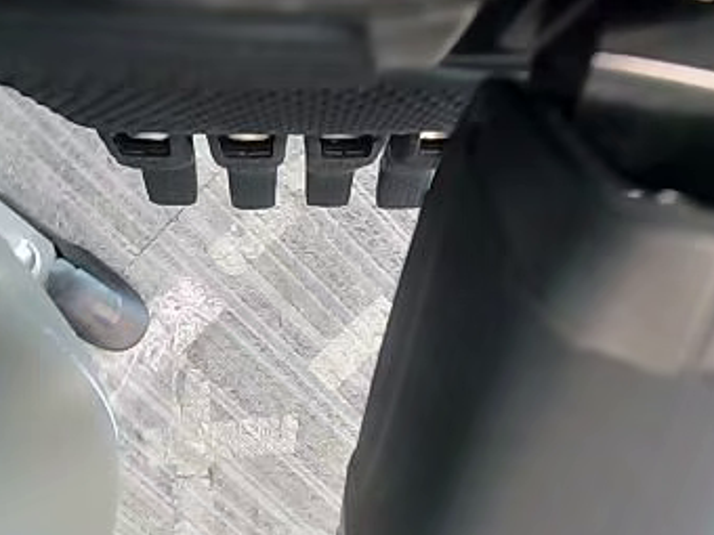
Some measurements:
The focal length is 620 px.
Q1. nearer the camera? the spot at x=364, y=483 or the spot at x=70, y=219
A1. the spot at x=364, y=483

Q2. nearer the camera? the spot at x=601, y=483 or the spot at x=213, y=294
A2. the spot at x=601, y=483

Q3. nearer the camera? the spot at x=15, y=191 or the spot at x=242, y=517
A3. the spot at x=15, y=191

Q4. At what distance from the camera does the spot at x=282, y=259 appear in millimetres? Roughly is fine.
A4. approx. 605 millimetres

Q5. Report the point-to-point distance between the spot at x=242, y=517 and the spot at x=213, y=294. Give it in millimetres. Roughly is fine.
A5. approx. 235 millimetres

